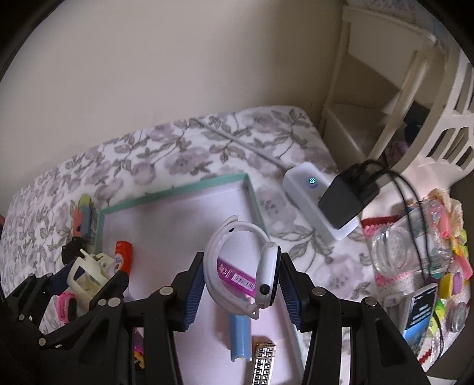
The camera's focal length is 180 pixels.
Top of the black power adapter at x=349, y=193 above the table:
10.1 cm
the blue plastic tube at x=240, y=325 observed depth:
14.1 cm
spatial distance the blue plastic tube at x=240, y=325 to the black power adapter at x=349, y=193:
15.7 cm
